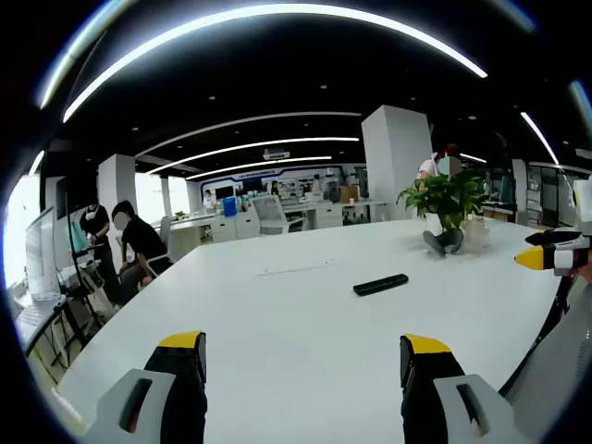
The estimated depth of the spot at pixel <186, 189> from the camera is 427.0 centimeters.
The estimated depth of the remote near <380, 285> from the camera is 44.2 centimeters.
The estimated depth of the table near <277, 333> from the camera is 32.8 centimeters.
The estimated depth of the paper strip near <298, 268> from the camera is 63.1 centimeters.
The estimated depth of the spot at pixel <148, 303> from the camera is 41.8 centimeters.
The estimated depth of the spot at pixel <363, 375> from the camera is 21.4 centimeters.
